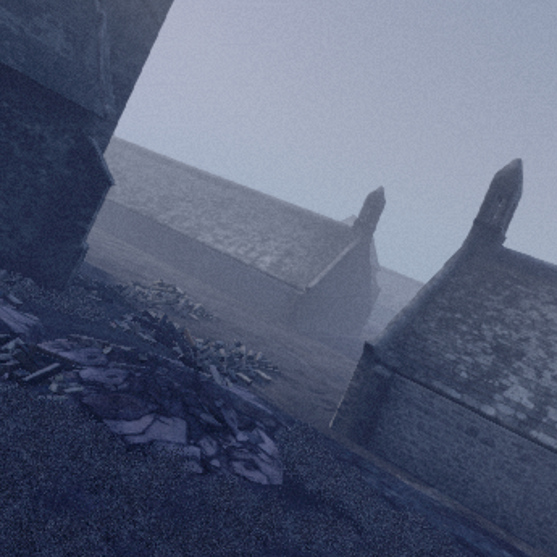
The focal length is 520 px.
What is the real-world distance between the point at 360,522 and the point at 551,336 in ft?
35.8

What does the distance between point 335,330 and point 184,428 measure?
108ft

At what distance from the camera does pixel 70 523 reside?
7.97 m

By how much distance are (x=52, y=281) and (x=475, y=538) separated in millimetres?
16276

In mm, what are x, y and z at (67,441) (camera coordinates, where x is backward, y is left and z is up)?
(-10259, 3866, -3006)

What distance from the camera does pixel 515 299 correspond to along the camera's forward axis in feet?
65.3

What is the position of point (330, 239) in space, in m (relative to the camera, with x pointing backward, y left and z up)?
(-42.59, -4.49, 3.31)

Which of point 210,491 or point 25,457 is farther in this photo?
point 210,491

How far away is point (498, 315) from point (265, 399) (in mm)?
9348

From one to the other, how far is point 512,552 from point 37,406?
1253cm

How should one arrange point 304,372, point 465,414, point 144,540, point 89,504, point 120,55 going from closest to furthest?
point 144,540
point 89,504
point 465,414
point 120,55
point 304,372

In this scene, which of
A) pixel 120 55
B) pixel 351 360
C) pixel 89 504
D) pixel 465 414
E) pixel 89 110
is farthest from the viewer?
pixel 351 360

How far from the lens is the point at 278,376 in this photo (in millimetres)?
22407

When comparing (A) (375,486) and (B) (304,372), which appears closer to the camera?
(A) (375,486)

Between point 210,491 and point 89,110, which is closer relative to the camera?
point 210,491

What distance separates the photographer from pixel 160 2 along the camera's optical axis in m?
22.3

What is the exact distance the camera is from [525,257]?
72.0ft

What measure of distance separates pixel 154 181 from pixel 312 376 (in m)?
33.3

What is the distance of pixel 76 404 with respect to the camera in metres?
12.1

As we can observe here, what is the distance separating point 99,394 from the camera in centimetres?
1285

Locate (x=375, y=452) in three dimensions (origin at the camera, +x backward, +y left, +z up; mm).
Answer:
(-17596, -3379, -5876)

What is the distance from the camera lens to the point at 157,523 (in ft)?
27.8

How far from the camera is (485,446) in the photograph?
16036 mm
